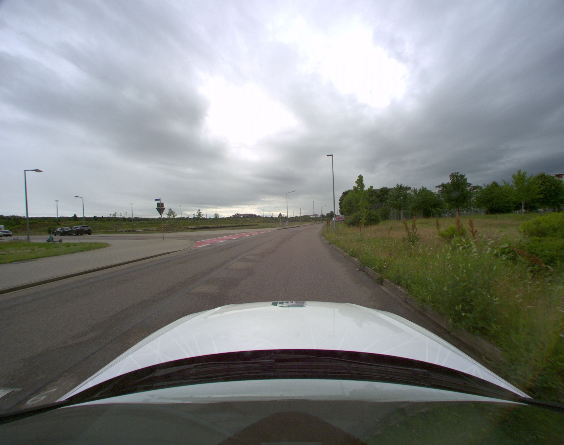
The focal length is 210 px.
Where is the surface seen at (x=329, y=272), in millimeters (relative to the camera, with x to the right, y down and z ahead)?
(1208, 1391, 5842)

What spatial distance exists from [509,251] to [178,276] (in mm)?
7535

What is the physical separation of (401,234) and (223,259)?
8000 mm

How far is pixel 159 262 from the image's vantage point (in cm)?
768

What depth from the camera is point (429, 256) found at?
10.5 feet

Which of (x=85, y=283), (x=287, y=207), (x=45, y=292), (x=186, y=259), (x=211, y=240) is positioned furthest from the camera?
(x=287, y=207)

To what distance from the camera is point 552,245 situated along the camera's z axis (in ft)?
12.6

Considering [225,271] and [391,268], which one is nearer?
[391,268]

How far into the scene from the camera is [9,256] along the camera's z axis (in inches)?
382

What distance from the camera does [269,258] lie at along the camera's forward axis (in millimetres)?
7918

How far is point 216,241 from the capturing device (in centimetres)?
1557

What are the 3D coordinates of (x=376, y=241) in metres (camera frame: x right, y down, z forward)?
(3.90, 0.88, 9.11)

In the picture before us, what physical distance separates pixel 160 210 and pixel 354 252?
60.9ft

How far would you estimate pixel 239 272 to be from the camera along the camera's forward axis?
19.5ft

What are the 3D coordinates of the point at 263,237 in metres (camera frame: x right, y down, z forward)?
(-1.94, 1.37, 18.28)

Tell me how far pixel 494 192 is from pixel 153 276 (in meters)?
76.0

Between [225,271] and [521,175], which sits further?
[521,175]

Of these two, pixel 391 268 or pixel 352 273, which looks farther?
pixel 352 273

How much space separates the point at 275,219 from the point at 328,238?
39.6m

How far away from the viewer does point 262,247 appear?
1119 cm

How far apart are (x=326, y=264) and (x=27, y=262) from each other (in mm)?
10648

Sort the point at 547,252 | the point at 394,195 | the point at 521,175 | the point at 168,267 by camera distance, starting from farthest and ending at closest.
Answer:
the point at 521,175 > the point at 394,195 > the point at 168,267 > the point at 547,252

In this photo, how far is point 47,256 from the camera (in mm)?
8902
